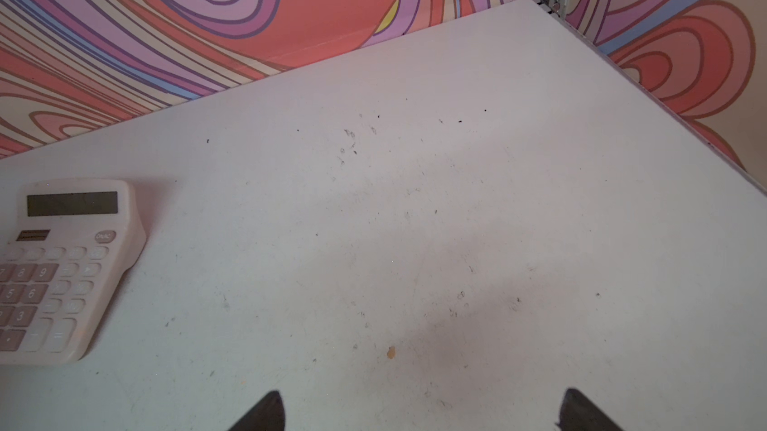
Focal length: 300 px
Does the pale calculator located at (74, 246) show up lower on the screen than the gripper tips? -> No.
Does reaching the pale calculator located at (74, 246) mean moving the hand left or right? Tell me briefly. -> Easy: left.
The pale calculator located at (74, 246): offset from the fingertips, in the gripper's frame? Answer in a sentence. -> Move 29.4 cm to the left, 4.0 cm down and 17.1 cm forward.
